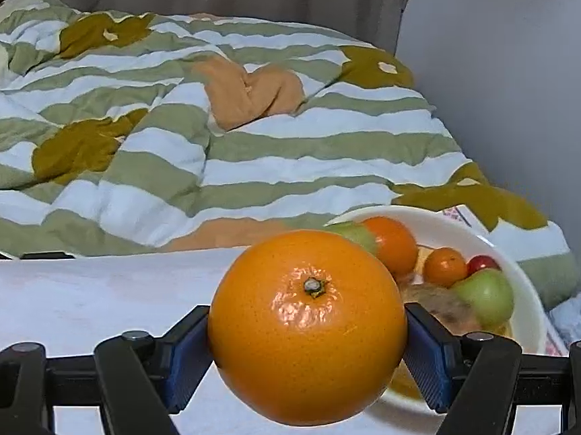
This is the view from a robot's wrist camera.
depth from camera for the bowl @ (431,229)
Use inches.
Approx. 17.4in.
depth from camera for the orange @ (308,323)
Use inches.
Approx. 4.7in.
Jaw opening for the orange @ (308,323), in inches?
Approx. 2.0in.
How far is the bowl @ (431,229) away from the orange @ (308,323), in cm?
Approx. 33.9cm.
